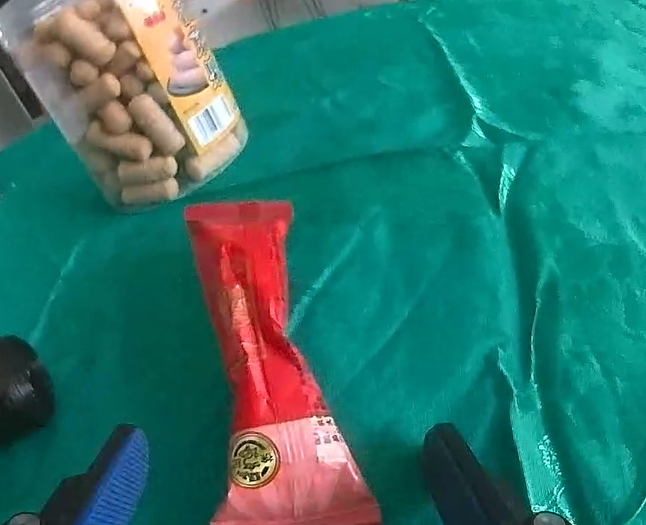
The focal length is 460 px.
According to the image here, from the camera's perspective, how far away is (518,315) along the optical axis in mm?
136

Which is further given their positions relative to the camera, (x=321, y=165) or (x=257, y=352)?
(x=321, y=165)

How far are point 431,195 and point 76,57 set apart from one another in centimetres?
18.5

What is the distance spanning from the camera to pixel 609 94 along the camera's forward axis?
0.217 metres

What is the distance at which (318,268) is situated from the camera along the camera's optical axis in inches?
6.93

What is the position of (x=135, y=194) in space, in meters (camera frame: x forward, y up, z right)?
(0.247, 0.041, -0.106)

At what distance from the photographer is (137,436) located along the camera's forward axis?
10.2cm

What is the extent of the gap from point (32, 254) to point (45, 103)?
0.109 metres

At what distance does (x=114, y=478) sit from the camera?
83 millimetres

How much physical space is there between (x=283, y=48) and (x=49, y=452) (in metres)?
0.395

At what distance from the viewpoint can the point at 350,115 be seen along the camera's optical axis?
0.262 metres

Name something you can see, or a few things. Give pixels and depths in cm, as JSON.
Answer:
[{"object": "red packet", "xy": [266, 369], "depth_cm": 11.1}, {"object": "green cloth", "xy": [583, 264], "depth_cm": 14.2}, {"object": "snack jar", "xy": [130, 77], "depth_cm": 21.0}]

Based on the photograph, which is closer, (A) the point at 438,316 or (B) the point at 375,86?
(A) the point at 438,316

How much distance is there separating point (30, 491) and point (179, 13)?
0.237 metres

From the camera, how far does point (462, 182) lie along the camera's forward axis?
0.191 metres

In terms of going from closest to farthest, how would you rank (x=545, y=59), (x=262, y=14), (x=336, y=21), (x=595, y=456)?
(x=595, y=456)
(x=545, y=59)
(x=336, y=21)
(x=262, y=14)

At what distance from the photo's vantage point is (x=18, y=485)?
0.446 feet

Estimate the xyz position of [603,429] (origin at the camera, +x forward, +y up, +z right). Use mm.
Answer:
(101, -42, 77)
